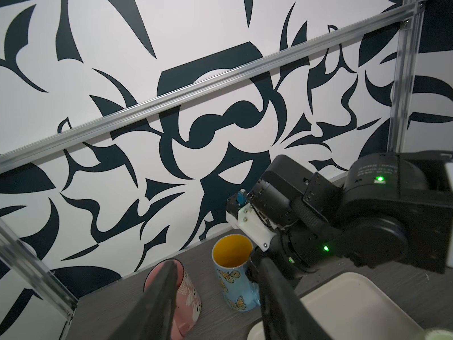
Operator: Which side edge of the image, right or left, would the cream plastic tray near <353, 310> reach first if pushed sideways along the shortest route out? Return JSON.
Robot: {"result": "right"}
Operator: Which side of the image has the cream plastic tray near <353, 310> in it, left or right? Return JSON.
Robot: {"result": "right"}
